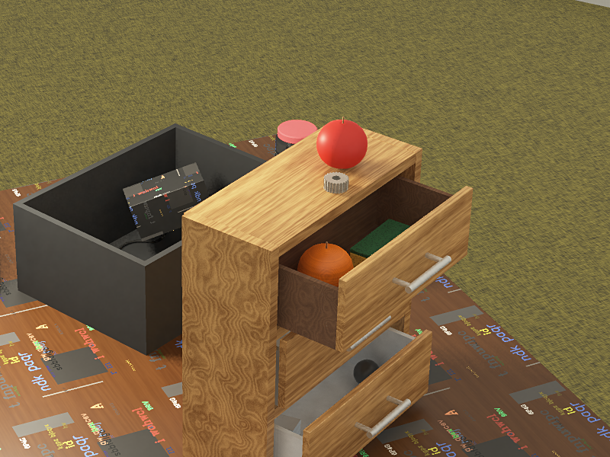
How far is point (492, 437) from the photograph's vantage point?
2751mm

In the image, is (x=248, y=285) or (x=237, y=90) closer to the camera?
(x=248, y=285)

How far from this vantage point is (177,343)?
2.948 m

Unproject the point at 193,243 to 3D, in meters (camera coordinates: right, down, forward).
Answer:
(-0.154, 0.020, 2.474)

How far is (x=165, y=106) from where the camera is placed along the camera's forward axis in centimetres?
559.6

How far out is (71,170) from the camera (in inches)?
205.40

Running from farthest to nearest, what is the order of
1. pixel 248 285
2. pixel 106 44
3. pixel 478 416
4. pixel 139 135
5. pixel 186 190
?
pixel 106 44
pixel 139 135
pixel 186 190
pixel 478 416
pixel 248 285

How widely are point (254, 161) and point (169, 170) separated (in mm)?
202

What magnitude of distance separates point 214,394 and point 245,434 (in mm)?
72

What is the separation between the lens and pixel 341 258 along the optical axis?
2508mm

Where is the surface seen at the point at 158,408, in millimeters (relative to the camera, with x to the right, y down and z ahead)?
(-228, 280, 2789)

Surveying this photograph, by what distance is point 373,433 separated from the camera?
2619 millimetres

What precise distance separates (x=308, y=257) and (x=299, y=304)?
0.096 metres

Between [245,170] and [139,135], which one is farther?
[139,135]

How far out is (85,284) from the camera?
9.658 ft

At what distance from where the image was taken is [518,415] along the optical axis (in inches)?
110.35

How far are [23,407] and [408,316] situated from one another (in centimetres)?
61.4
